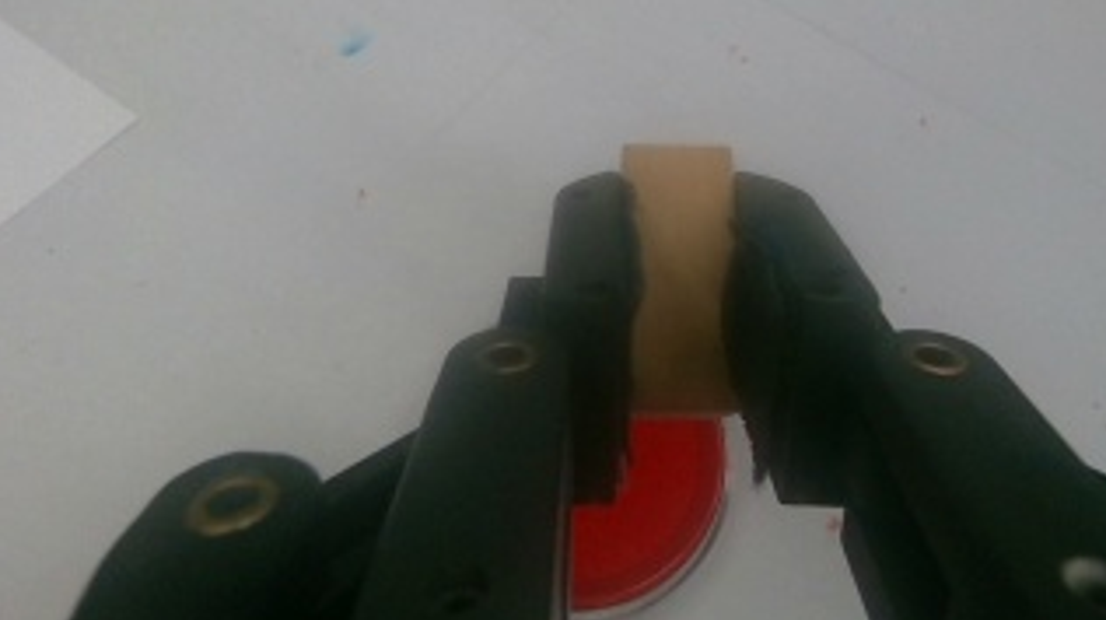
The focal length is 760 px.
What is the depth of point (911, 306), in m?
0.244
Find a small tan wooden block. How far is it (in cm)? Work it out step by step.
Pixel: (677, 267)
Endpoints: (676, 144), (680, 414)
Size in pixels = sqrt((680 - 676)^2 + (414 - 144)^2) = 270 px
Physical size ≈ 3.9 cm
Depth = focal length * physical size / size in pixels = 760 * 3.9 / 270 = 11.0 cm
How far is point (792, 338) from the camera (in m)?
0.080
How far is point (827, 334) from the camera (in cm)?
7.7
